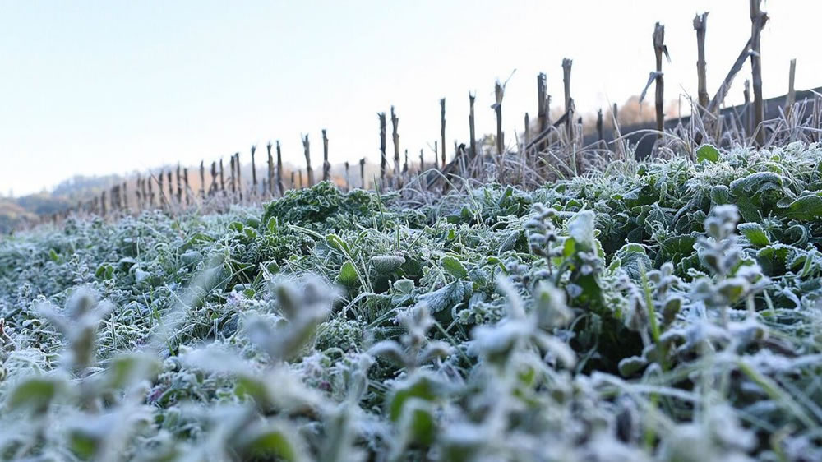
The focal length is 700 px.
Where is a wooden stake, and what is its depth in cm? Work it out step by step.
Location: (659, 76)
Edges: (658, 22), (660, 138)
Size in pixels = sqrt((660 - 658)^2 + (138 - 22)^2) = 116 px
Real size: about 27.0 cm
Depth = focal length * real size / size in pixels = 700 * 27.0 / 116 = 162.9 cm
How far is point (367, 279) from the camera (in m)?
1.02
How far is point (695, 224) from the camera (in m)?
1.04
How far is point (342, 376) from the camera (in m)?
0.69
